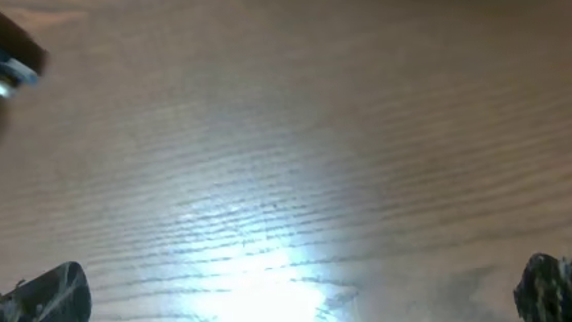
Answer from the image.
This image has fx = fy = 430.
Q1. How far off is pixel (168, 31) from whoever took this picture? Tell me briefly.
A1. Roughly 22.2 cm.

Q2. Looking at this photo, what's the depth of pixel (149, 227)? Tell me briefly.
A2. About 24.6 cm.

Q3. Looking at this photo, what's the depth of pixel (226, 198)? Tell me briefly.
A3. It's roughly 24.1 cm from the lens.

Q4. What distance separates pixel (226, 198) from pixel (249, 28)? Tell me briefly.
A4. I get 9.3 cm.

